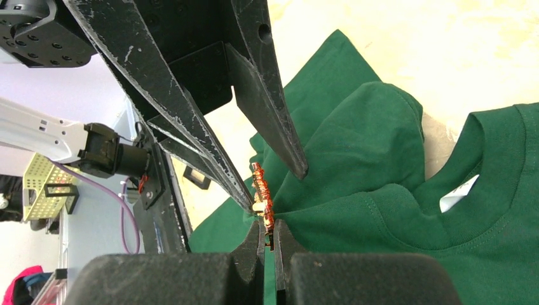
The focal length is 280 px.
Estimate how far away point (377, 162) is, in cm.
19.5
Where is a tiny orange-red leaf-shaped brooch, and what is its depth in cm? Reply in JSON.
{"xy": [262, 206], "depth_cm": 13.6}
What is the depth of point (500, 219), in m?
0.18
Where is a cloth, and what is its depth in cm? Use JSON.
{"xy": [361, 206], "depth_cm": 16.0}
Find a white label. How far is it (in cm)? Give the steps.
Position in the image: (457, 194)
Edges: (440, 207), (475, 181)
Span in the image = √((475 − 440)² + (207 − 181)²) = 44 px
Real span ≈ 2.8 cm
Depth = focal length × real span / span in the image = 280 × 2.8 / 44 = 17.8 cm
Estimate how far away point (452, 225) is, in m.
0.19
